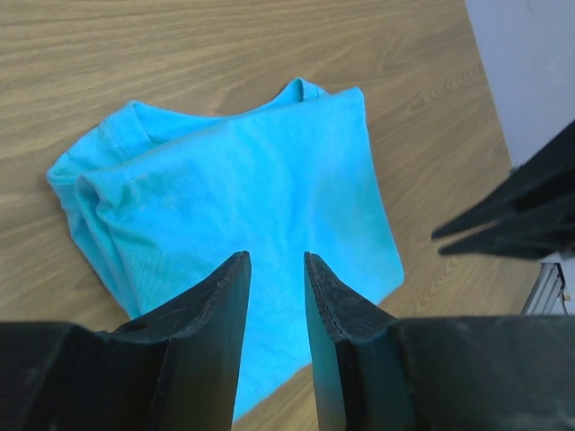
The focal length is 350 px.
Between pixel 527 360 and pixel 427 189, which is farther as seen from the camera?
pixel 427 189

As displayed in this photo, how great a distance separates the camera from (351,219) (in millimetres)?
324

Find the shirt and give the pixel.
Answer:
(252, 180)

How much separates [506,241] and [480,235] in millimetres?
20

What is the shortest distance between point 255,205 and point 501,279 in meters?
0.493

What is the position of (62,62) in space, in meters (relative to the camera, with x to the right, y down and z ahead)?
(-0.136, -0.094, 0.207)

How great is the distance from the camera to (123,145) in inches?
8.49

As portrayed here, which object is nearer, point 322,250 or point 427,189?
point 322,250

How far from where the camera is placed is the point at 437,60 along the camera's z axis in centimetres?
50.5

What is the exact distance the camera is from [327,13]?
0.364 m

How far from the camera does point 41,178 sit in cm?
19.6

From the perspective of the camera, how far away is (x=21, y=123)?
7.55 inches

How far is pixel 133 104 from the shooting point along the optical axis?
220 mm

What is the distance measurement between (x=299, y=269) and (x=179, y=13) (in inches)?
8.38

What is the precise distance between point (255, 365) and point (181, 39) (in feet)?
0.784

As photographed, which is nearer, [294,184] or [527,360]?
[527,360]

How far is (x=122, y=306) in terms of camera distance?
0.680ft

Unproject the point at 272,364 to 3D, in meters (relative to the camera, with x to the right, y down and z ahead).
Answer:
(-0.012, 0.101, 0.247)
